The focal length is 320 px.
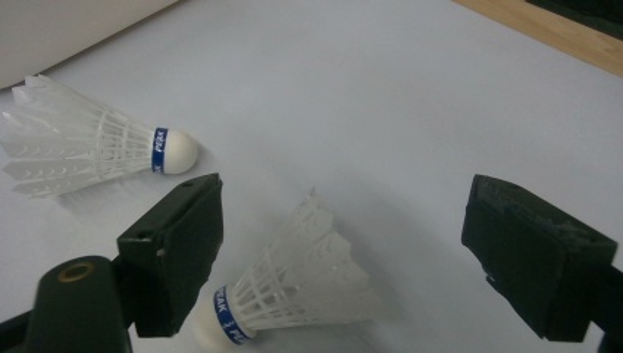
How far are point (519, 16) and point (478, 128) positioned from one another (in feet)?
0.65

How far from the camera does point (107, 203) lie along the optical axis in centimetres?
18.0

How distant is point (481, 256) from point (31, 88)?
0.643 ft

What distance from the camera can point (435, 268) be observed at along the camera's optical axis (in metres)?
0.18

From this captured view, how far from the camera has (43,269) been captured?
0.525ft

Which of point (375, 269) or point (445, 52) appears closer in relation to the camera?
point (375, 269)

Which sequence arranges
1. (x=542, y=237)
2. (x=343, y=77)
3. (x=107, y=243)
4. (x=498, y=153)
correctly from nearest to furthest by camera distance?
1. (x=542, y=237)
2. (x=107, y=243)
3. (x=498, y=153)
4. (x=343, y=77)

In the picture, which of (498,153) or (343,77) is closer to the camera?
(498,153)

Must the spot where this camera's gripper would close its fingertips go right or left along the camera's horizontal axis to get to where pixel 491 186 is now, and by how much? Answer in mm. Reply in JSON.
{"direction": "right", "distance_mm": 38}

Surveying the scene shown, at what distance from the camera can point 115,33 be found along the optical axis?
243mm

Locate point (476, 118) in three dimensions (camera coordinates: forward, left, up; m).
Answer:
(0.232, -0.121, 0.042)

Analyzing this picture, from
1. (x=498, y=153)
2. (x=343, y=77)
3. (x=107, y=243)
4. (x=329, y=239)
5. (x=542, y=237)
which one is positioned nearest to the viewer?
(x=542, y=237)

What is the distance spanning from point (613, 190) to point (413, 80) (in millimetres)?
151

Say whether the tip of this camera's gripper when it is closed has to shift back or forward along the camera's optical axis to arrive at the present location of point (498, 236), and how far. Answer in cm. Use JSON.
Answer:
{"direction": "back", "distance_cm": 3.2}

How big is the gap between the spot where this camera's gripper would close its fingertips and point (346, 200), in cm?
8.2

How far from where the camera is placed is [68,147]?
14.9 centimetres

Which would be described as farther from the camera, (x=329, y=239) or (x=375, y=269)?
(x=375, y=269)

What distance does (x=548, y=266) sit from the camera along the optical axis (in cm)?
6.6

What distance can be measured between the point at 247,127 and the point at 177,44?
0.10 m

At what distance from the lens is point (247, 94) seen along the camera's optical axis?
0.752 ft

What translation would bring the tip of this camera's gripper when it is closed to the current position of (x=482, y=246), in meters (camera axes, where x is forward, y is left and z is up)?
(-0.026, -0.038, -0.013)

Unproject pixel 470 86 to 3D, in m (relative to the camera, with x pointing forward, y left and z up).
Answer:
(0.248, -0.125, 0.070)

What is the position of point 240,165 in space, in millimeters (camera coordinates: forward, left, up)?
(200, 44, 7)

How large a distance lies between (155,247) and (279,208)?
12.6 cm

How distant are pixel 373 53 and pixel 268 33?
0.292ft

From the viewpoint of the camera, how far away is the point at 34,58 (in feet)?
0.69

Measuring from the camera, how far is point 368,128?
0.22 metres
